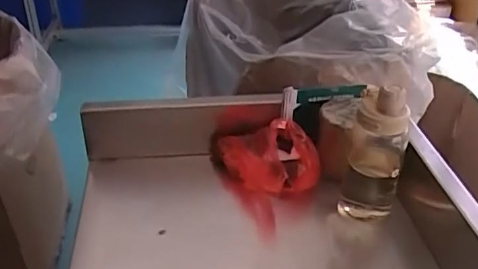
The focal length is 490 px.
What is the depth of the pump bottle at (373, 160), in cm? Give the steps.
Edge pixels: (390, 86), (363, 219)
Physical size ≈ 19.9 cm
Apparent size = √((390 - 363)² + (219 - 86)²) = 136 px
Depth = focal length · physical size / apparent size = 490 · 19.9 / 136 = 71.7 cm
